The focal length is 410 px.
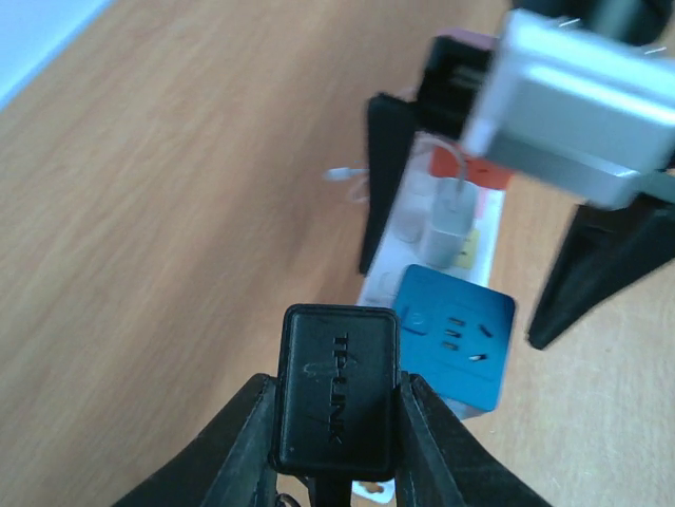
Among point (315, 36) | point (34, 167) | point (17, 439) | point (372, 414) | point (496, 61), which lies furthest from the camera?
point (315, 36)

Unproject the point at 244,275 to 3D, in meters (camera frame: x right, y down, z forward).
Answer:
(-0.069, 0.019, 0.319)

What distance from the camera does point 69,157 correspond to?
15.13 inches

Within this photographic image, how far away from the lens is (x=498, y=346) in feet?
0.64

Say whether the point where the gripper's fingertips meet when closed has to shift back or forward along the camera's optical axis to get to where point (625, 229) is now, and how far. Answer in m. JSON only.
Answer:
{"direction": "forward", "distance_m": 0.059}

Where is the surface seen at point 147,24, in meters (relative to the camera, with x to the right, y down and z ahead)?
(-0.217, -0.261, 0.474)

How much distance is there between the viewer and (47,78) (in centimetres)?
43.9

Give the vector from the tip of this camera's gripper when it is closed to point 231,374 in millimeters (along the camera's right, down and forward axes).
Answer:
(-71, 52, 188)

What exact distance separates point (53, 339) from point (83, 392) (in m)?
0.05

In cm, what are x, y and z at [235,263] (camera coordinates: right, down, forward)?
(-7.7, 1.0, 32.4)

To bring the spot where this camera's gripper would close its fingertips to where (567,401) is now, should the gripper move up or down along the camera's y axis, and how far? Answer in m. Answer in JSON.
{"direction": "down", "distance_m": 0.064}

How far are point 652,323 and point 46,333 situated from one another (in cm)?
43.7

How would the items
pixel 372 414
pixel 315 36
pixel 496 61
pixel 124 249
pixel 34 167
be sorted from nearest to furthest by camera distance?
pixel 372 414 < pixel 496 61 < pixel 124 249 < pixel 34 167 < pixel 315 36

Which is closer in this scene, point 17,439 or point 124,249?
point 17,439

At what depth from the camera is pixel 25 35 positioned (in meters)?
0.45

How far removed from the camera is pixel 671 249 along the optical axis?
14.6 centimetres

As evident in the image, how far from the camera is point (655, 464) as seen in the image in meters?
0.25

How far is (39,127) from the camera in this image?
40.6cm

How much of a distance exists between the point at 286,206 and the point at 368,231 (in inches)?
6.93

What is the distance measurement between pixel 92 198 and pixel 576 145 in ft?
1.25

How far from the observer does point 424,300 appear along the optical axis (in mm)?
207

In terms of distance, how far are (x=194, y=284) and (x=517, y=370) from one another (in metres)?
0.24

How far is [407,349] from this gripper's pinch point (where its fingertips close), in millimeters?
107

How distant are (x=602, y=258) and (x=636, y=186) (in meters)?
0.08

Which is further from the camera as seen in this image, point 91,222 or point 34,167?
point 34,167

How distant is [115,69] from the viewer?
1.444ft
